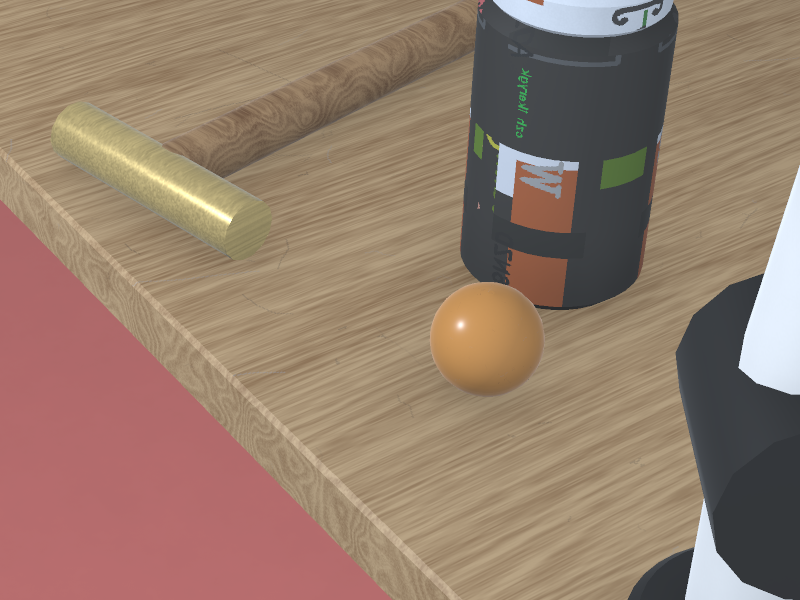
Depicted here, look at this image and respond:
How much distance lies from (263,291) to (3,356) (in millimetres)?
1471

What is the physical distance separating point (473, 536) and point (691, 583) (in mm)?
109

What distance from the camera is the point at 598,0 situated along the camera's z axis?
0.652 meters

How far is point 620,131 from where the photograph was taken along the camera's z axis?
2.239 feet

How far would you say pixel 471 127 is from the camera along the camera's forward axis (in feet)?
2.341

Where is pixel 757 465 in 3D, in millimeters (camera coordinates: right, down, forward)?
(91, 42, 465)

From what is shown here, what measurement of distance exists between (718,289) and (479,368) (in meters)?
0.138

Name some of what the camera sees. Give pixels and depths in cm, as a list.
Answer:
- hammer (252,133): 79.5 cm

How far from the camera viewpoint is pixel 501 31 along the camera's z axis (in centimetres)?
67.1

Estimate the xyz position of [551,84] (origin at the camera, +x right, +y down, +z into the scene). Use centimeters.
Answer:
(5.5, -7.9, 66.8)

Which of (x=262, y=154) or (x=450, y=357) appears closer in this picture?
(x=450, y=357)

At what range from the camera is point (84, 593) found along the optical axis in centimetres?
184.3

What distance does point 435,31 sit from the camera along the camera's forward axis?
0.871 m

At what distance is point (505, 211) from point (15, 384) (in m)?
1.484

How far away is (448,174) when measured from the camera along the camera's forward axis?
813 mm

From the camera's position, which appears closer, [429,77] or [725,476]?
[725,476]

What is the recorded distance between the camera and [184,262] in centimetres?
75.0

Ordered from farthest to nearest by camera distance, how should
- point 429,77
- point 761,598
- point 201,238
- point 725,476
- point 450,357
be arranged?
point 429,77 > point 201,238 > point 450,357 > point 761,598 > point 725,476
